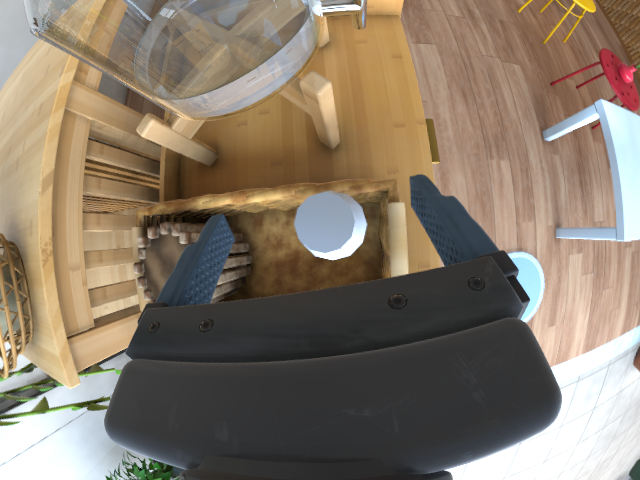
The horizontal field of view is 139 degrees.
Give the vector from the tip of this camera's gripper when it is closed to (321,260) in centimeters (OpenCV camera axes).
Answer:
(0.4, 4.5, 18.4)

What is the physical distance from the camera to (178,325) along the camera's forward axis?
0.066 meters

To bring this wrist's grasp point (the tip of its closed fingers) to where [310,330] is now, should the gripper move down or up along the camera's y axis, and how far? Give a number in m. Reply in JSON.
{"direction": "down", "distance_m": 0.039}

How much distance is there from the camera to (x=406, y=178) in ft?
1.064

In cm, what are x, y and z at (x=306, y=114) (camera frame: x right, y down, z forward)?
(-1.9, -17.4, 33.7)

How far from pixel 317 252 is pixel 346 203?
34 mm

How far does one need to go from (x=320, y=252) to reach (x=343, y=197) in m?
0.035

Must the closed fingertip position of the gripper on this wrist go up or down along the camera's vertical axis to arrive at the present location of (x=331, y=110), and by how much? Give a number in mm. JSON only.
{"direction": "up", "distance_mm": 104}

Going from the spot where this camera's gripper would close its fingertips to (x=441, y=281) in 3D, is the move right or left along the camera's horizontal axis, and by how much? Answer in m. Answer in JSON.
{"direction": "right", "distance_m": 0.032}

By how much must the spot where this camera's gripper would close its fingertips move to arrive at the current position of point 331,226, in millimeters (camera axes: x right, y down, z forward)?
(9, 11, -7)

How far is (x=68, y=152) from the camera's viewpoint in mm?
182

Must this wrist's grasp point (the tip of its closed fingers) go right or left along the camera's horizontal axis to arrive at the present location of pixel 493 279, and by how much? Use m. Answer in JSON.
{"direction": "right", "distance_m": 0.046}

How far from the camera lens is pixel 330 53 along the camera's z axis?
330 mm

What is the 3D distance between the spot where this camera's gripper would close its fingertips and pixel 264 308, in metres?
0.094

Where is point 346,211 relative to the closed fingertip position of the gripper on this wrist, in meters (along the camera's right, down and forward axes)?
(0.017, 0.003, -0.008)

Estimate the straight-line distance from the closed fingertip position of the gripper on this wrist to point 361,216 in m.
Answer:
0.041

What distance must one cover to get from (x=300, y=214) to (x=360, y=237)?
0.175 ft

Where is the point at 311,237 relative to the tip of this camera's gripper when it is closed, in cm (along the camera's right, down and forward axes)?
(-0.2, 1.7, -0.6)

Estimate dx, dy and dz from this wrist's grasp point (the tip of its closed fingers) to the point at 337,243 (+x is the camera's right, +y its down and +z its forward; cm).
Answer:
(1.2, 2.0, -0.7)

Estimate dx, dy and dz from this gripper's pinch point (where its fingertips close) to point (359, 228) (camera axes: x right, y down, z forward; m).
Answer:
(0.027, 0.011, 0.014)
